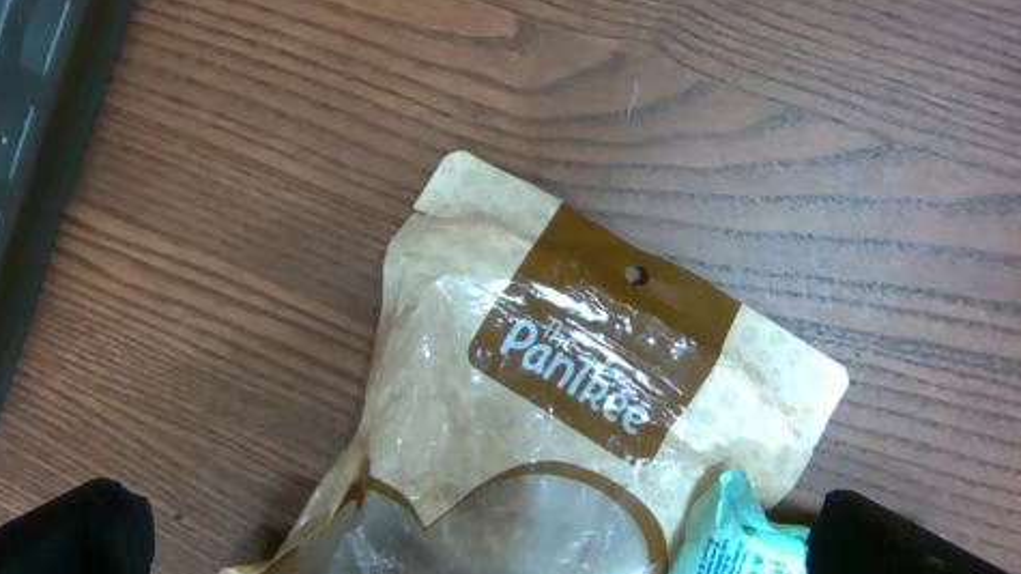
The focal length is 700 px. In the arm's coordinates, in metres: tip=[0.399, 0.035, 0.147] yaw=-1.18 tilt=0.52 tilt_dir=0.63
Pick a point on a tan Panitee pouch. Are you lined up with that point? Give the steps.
Tan Panitee pouch: at (583, 381)
Spot straight below the gripper: (523, 398)
Error right in the image ≈ 0.019 m
Error up in the image ≈ 0.005 m
Image right, in the arm's axes = (cos(yaw), sin(yaw)) = (cos(-1.18), sin(-1.18)) = (0.381, -0.925)
Image up, in the arm's axes = (-sin(yaw), cos(yaw)) = (0.925, 0.381)
Move = error right × image right + error up × image up = 0.019 × (0.381, -0.925) + 0.005 × (0.925, 0.381) = (0.012, -0.016) m
New position = tip + move = (0.399, 0.035) + (0.012, -0.016) = (0.411, 0.019) m
Distance to move = √(0.012² + (-0.016)²) = 0.02000 m
Lined up (within 0.02 m)? 0.02000 ≥ 0.02, so no
